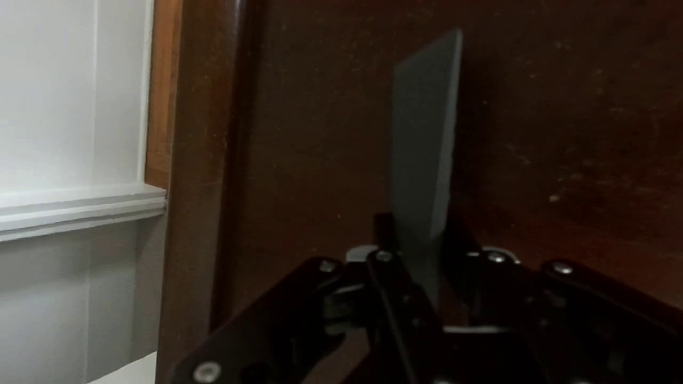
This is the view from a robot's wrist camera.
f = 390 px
Query: Point 147,63 or the grey remote control at 423,138, which one's closer? Tell me briefly.
Result: The grey remote control at 423,138, I think.
Query: how far away is point 666,230 from the camera in this shot
Tell me briefly.
Result: Approximately 15 centimeters.
Query: what depth is point 17,230 at
Tell me briefly.
Result: Its depth is about 108 centimeters.
Query: What's the camera-distance offset of point 274,139 beyond point 383,52? Tell me briefly.
Result: Just about 5 centimeters.
